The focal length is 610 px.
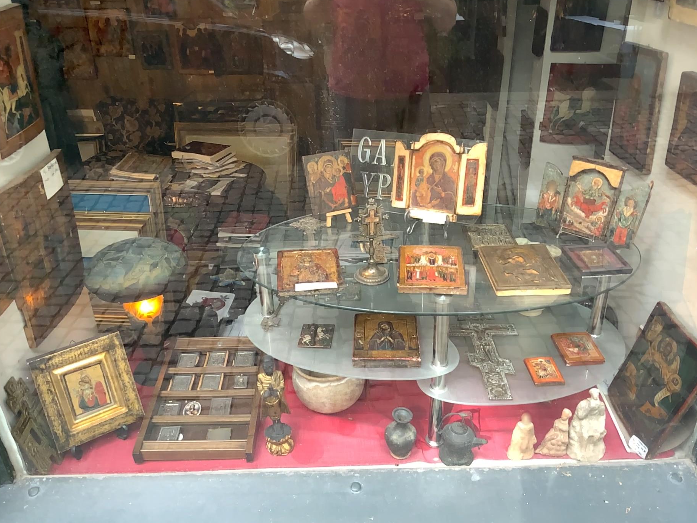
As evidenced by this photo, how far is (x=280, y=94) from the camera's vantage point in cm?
92

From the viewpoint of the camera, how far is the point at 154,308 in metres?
1.44

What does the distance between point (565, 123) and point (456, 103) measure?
177mm

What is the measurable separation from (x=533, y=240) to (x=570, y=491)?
1.69ft

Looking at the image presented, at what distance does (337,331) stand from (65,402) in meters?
0.63

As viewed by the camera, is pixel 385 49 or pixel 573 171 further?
pixel 573 171

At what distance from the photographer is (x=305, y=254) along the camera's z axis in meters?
1.32

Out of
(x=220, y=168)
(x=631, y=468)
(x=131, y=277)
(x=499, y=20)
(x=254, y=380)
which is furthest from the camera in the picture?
(x=254, y=380)

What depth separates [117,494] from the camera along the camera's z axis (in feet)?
4.08

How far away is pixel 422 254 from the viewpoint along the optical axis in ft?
4.23

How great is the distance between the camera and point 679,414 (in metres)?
1.29

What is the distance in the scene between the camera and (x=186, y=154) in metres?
0.96

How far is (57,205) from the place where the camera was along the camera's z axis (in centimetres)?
137

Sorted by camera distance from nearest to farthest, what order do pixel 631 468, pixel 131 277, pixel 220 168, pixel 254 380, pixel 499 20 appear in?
pixel 499 20, pixel 220 168, pixel 631 468, pixel 131 277, pixel 254 380

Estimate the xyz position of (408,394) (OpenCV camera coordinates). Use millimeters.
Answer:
(152, 337, 1542)

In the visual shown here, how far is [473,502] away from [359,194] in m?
0.66

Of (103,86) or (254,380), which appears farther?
(254,380)

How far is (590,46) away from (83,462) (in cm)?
128

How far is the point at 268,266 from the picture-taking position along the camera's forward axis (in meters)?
1.38

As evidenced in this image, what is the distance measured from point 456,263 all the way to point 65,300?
3.08 feet

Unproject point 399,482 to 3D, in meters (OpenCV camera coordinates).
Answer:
(0.11, 0.46, 1.25)

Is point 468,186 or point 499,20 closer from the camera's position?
point 499,20

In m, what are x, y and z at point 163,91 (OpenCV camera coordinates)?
(-0.28, -0.26, 0.92)
